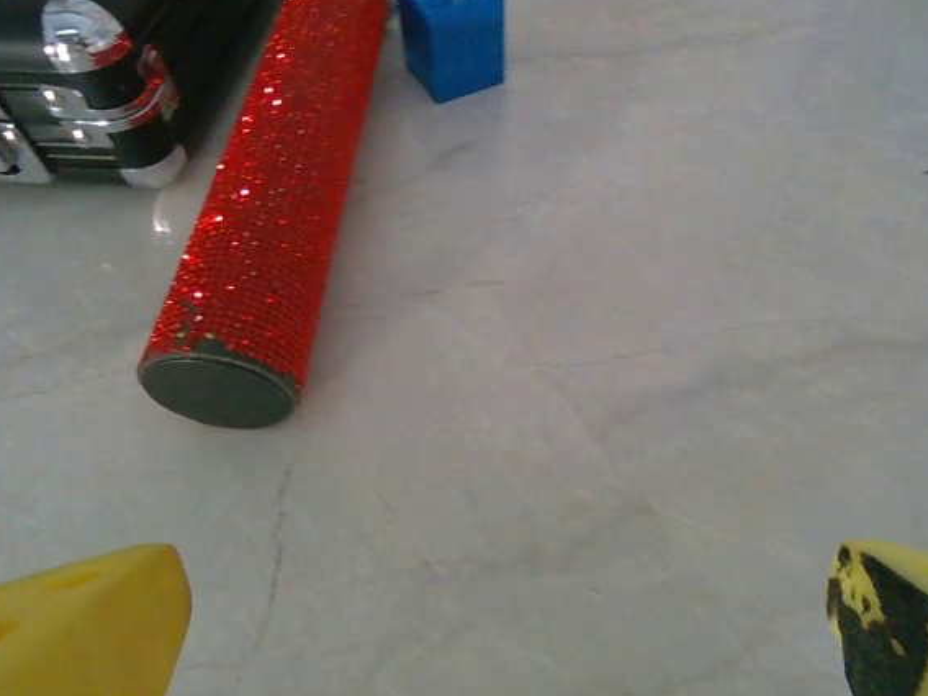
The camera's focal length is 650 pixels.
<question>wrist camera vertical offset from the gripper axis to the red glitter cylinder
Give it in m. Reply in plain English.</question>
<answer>Approximately 0.031 metres up.</answer>
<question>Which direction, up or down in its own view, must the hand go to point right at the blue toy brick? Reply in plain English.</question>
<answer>Needs to go up.</answer>
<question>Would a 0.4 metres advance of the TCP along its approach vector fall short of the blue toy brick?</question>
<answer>no</answer>
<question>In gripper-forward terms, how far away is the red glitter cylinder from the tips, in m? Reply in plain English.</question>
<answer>Roughly 0.109 metres.</answer>
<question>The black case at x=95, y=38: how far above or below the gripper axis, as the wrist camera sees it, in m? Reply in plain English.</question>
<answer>Approximately 0.068 metres up.</answer>
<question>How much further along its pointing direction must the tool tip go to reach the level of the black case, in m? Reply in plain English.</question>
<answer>Close to 0.132 metres.</answer>
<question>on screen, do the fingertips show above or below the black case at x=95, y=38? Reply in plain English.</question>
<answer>In the frame, the fingertips are below the black case at x=95, y=38.</answer>
